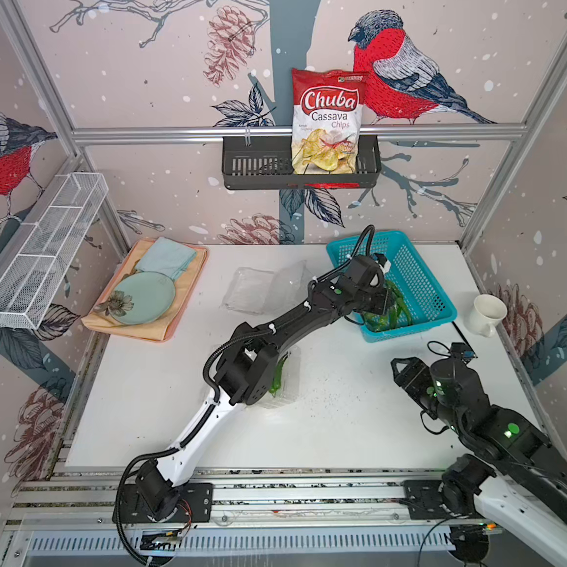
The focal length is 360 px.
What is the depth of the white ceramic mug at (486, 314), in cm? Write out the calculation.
Physical size: about 11.1 cm
Edges: (477, 332), (495, 296)
Size in pixels = sqrt((495 - 477)^2 + (332 - 296)^2) = 40 px
Distance = focal length * physical size / size in pixels = 360 * 11.1 / 40 = 99.9 cm
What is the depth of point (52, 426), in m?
0.88
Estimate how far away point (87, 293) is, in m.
1.08
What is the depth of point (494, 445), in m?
0.52
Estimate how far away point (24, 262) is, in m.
0.74
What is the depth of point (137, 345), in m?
1.00
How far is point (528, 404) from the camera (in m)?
0.88
